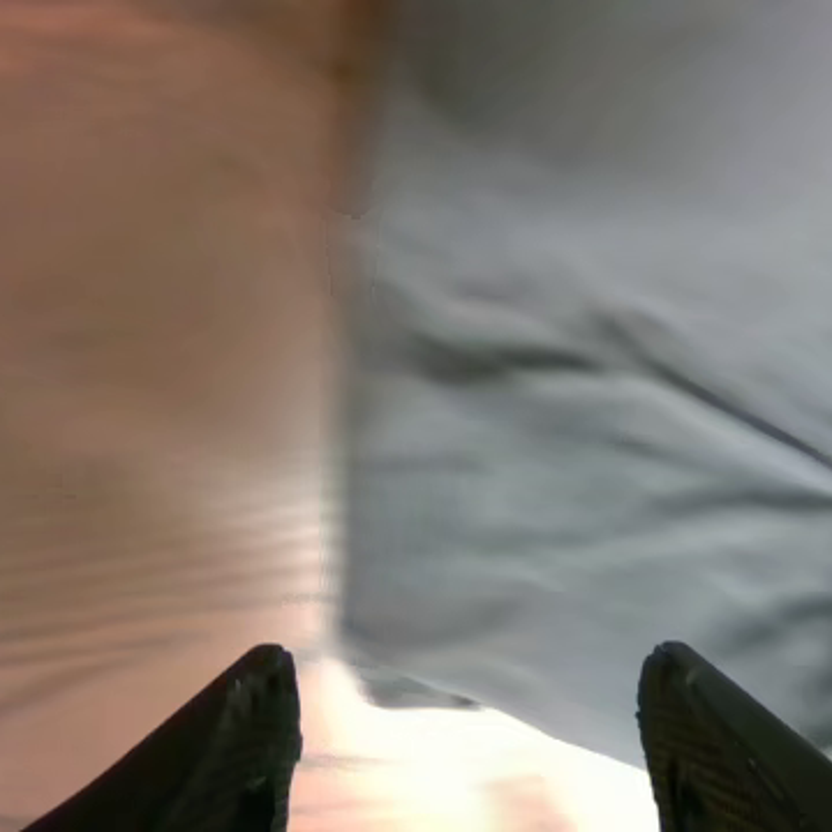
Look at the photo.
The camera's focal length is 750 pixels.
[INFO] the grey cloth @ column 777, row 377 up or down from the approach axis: down
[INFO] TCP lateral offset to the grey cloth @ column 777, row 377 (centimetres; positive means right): +9.8
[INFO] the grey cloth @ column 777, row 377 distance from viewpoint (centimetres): 23.9
